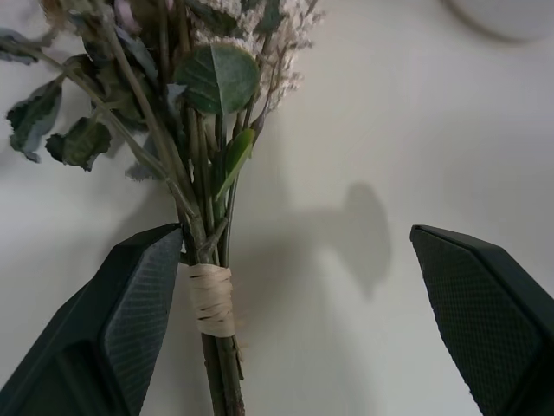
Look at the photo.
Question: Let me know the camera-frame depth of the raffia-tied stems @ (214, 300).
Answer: Roughly 10.2 centimeters.

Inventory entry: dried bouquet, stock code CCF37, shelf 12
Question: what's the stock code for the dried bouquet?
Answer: CCF37

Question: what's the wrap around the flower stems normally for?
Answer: It's for holding the stems together as a bunch.

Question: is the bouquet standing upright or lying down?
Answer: lying down

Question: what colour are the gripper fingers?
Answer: The gripper fingers are black.

